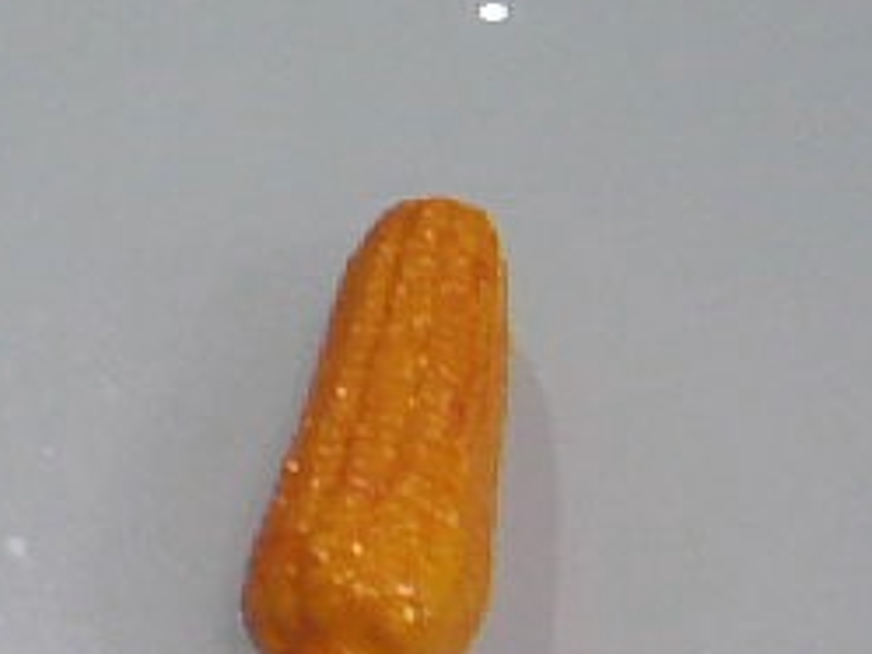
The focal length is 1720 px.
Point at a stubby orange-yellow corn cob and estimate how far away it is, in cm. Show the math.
Pixel: (372, 561)
Opposite edges: (298, 425), (495, 489)
Size in the image = sqrt((495 - 298)^2 + (489 - 425)^2) = 207 px
Actual size: about 4.1 cm
Depth = focal length * actual size / size in the image = 1720 * 4.1 / 207 = 34.1 cm
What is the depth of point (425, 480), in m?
0.332
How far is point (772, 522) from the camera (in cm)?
37.4
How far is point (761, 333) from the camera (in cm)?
40.8
